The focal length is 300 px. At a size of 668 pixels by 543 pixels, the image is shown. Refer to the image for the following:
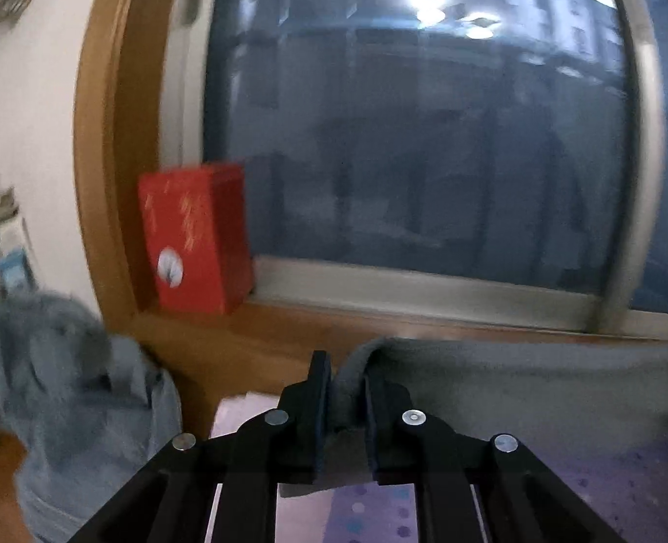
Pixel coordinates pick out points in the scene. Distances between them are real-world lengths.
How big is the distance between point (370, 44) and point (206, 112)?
25.9 cm

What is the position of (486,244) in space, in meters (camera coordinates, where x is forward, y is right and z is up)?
(0.370, 0.206, 0.039)

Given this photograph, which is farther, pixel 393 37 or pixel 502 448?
pixel 393 37

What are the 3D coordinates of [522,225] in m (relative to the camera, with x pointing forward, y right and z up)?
(0.347, 0.254, 0.065)

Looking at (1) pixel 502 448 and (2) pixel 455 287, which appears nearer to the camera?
(1) pixel 502 448

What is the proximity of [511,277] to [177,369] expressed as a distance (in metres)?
0.471

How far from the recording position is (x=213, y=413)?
0.304m

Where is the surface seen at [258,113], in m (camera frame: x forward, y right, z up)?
(0.387, -0.112, 0.232)

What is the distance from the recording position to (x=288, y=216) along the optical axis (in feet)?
1.408

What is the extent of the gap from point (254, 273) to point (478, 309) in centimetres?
32.0

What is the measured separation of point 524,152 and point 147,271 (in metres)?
0.540

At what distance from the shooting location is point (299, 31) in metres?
0.337

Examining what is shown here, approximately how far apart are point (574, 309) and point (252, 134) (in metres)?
0.543

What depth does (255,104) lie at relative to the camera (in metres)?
0.383

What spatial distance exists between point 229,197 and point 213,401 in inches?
9.80

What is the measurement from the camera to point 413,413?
7.7cm

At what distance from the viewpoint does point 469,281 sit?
0.375 metres

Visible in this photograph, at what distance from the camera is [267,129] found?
39.5cm

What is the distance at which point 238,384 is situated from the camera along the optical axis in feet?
1.079

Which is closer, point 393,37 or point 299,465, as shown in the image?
point 299,465

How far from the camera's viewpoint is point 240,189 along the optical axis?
365 mm
